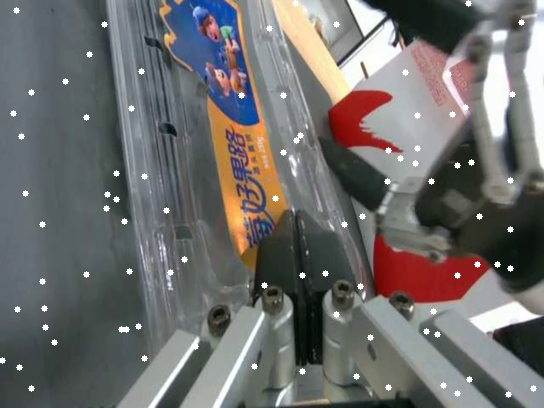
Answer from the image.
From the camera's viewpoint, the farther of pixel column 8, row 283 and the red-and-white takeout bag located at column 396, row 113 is the red-and-white takeout bag located at column 396, row 113.
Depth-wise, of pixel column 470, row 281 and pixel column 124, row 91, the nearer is pixel column 124, row 91.
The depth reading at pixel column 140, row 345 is 4.2 inches.
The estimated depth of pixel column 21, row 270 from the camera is 3.3 inches.
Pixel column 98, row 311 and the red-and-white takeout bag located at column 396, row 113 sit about 15.1 inches from each other.
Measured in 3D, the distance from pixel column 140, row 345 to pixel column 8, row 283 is 1.7 inches.
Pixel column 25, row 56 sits 4.2 inches from the camera.
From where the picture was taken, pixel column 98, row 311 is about 3.9 inches away.
